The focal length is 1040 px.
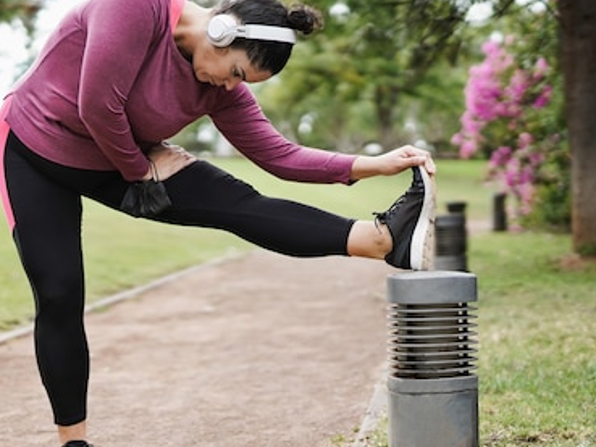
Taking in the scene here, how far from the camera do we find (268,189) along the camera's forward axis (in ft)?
91.9

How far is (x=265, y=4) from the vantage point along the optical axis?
358cm

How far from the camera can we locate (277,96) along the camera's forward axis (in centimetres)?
4138

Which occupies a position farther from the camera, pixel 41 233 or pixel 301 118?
pixel 301 118

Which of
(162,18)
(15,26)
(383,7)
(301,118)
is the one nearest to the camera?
(162,18)

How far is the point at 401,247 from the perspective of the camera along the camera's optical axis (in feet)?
12.2

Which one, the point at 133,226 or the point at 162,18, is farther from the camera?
the point at 133,226

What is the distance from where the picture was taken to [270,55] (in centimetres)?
360

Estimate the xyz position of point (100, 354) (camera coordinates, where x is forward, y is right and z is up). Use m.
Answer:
(7.76, -1.49, -0.99)

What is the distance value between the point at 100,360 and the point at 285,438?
2887 mm

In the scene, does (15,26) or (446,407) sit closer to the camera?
(446,407)

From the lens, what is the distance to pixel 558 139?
16327 millimetres

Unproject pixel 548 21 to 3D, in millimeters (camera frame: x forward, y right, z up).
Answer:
(14509, 3432, 2775)

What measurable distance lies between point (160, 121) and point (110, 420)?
7.47ft

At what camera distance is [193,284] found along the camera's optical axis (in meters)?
12.8

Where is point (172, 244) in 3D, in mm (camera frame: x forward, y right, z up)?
(17122, -2089, -348)

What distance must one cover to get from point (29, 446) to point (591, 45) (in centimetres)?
880

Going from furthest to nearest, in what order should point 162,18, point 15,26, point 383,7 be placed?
point 15,26 > point 383,7 > point 162,18

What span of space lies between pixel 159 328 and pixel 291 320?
1.24m

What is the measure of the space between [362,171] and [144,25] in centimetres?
98

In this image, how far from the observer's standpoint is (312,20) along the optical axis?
361 cm

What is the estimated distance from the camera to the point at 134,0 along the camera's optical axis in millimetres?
3520

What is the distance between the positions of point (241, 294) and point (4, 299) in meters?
2.97
